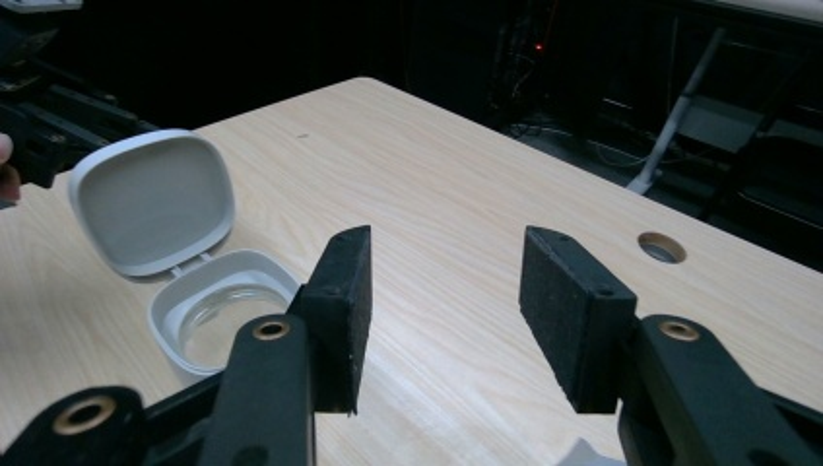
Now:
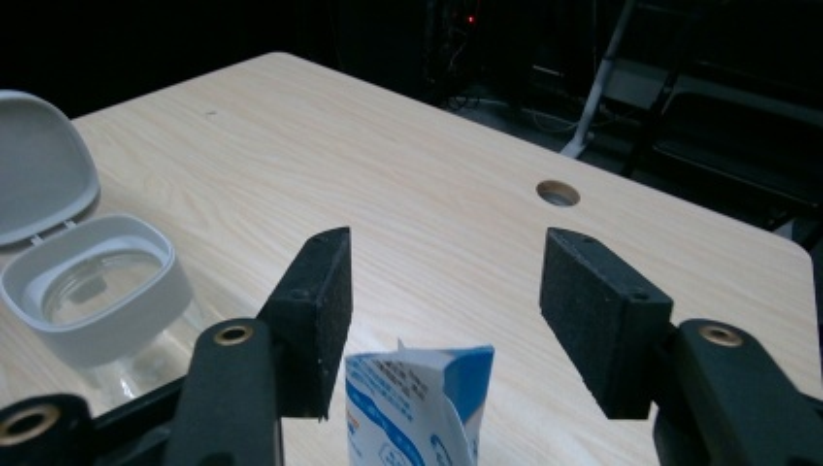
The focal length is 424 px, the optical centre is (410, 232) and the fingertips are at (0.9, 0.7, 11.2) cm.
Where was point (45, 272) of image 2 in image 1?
[182, 302]
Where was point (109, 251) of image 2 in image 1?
[237, 285]
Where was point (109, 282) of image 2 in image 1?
[236, 316]
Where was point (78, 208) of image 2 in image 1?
[213, 241]
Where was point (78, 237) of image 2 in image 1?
[211, 269]
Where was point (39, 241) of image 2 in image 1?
[179, 272]
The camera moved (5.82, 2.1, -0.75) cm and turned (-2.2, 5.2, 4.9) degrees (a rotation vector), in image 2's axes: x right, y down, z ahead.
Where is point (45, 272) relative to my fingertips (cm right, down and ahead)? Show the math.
Same point in image 1: (182, 302)
Lens distortion: small
With the camera's turn undone = (182, 302) rotated by (2.2, -5.2, -4.9) degrees = (138, 311)
Parallax in x = 138 - 45 = 93 px
Pixels from centre = 138 - 410 = -272 px
Depth = (focal length · move right - pixels from centre · move ahead) / parallax = (424 · 5.82 - (-272) · (-0.75)) / 93 = (2467.68 - 204) / 93 = 2263.68 / 93 = 24.3 cm
Right of the camera ≈ -21.2 cm
Down from the camera ≈ 2.4 cm
From the fingertips = (right, down, depth) - fingertips = (-21.2, 2.4, 24.3) - (0.9, 0.7, 11.2) = (-22.1, 1.7, 13.1) cm
Would closing now pinch that exact spot? no
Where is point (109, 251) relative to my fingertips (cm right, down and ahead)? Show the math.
Same point in image 1: (237, 285)
Lens distortion: small
With the camera's turn undone = (237, 285) rotated by (2.2, -5.2, -4.9) degrees = (196, 287)
Parallax in x = 196 - 109 = 87 px
Pixels from centre = 196 - 410 = -214 px
Depth = (focal length · move right - pixels from centre · move ahead) / parallax = (424 · 5.82 - (-214) · (-0.75)) / 87 = (2467.68 - 160.5) / 87 = 2307.18 / 87 = 26.5 cm
Right of the camera ≈ -19.0 cm
Down from the camera ≈ 1.2 cm
From the fingertips = (right, down, depth) - fingertips = (-19.0, 1.2, 26.5) - (0.9, 0.7, 11.2) = (-19.9, 0.5, 15.3) cm
Would closing now pinch that exact spot? no
